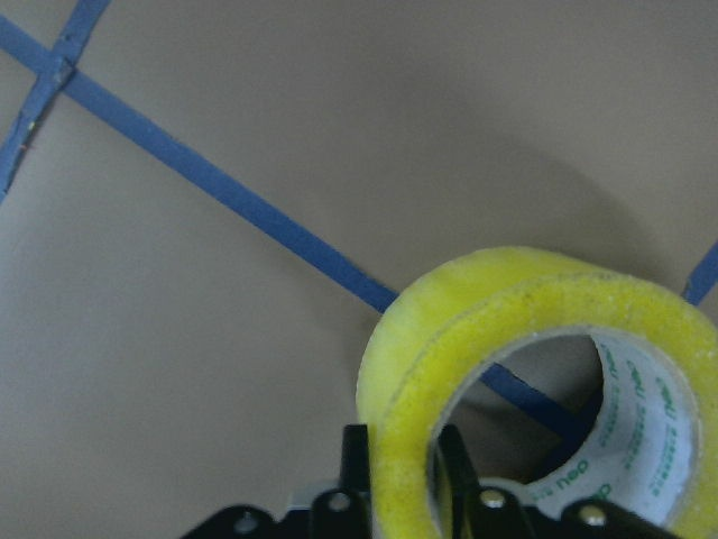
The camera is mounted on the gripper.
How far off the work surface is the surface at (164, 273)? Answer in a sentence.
The surface at (164, 273) is 0.0 centimeters above the work surface.
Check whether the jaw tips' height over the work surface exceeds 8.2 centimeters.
no
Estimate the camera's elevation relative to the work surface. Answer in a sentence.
The camera is 19.3 centimeters above the work surface.
